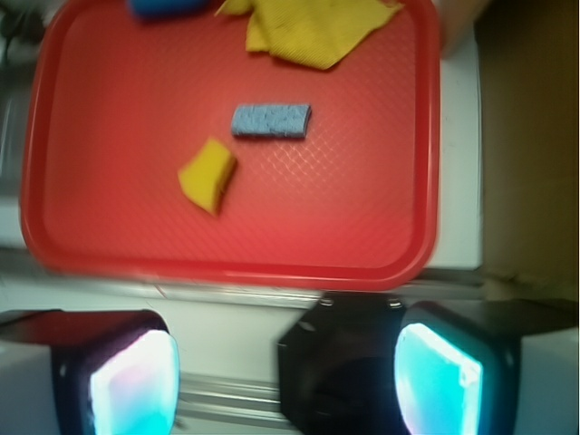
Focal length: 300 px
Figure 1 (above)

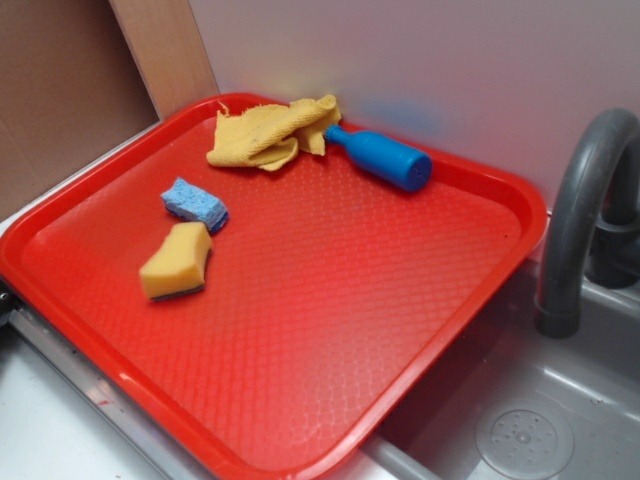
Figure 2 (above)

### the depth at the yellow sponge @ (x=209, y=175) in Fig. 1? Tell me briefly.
The camera is 27.7cm from the yellow sponge @ (x=209, y=175) in Fig. 1.

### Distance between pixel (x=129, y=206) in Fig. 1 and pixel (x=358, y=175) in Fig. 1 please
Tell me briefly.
approx 22.7cm

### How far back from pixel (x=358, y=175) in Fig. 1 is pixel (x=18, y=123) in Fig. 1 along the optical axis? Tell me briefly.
Approximately 4.7cm.

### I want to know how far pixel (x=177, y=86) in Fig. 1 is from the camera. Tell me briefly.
About 29.7cm from the camera.

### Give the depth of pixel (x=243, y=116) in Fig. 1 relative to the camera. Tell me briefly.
Approximately 27.6cm.

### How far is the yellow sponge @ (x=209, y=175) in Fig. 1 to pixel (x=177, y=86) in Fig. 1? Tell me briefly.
Close to 10.4cm.

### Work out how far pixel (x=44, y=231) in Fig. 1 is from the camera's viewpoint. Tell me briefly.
It's roughly 30.6cm from the lens.

